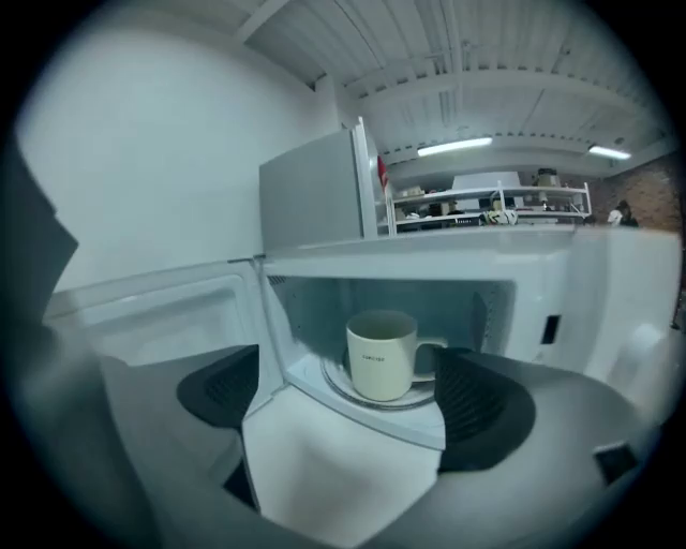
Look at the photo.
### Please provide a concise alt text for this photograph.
A two-fingered gripper reaches towards a mug inside an open microwave, with shelving in the background.

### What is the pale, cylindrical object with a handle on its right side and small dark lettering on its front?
It is a mug.

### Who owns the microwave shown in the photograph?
The photograph cannot tell.

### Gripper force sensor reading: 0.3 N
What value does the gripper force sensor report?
The gripper force sensor reports 0.3 N.

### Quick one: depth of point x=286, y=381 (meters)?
0.258 m

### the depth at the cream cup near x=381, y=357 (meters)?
0.163 m

